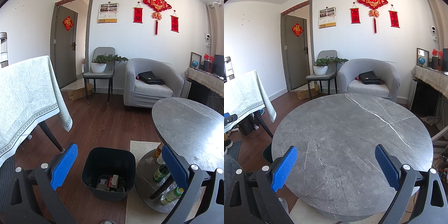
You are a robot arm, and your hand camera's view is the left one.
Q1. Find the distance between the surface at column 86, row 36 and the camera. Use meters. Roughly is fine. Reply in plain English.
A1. Somewhere near 1.4 metres.

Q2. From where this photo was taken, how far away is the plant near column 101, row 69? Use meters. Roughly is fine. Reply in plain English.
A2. About 1.4 metres.

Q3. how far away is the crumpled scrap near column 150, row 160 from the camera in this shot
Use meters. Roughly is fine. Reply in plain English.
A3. 0.6 metres or so.

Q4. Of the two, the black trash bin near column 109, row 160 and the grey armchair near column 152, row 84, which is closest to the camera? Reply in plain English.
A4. The black trash bin is in front.

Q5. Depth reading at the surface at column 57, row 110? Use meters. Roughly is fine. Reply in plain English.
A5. It's about 0.5 metres away.

